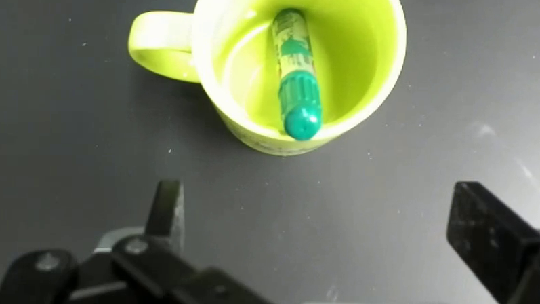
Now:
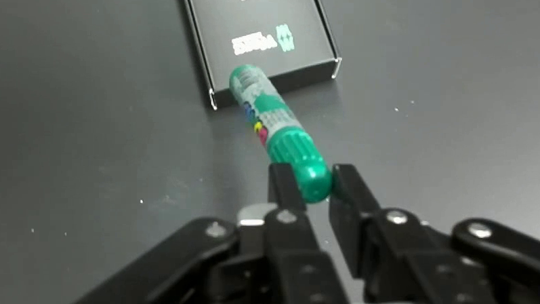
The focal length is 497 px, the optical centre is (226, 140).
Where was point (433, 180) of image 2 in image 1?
out of view
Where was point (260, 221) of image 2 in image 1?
on the gripper
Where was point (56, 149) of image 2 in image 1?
out of view
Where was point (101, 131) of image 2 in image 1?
out of view
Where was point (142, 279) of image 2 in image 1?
on the gripper
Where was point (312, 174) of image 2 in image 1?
moved
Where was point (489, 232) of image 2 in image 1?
on the gripper
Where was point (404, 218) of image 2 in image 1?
on the gripper
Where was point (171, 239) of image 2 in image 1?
on the gripper
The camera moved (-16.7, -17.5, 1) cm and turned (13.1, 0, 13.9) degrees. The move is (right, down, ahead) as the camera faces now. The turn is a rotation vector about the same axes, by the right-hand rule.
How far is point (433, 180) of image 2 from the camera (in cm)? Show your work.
In image 1: out of view, so can't triangulate
Depth by eye ≈ 34.7 cm
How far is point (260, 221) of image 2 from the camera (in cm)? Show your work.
In image 1: it moves with the camera, so can't triangulate
Depth by eye ≈ 13.4 cm
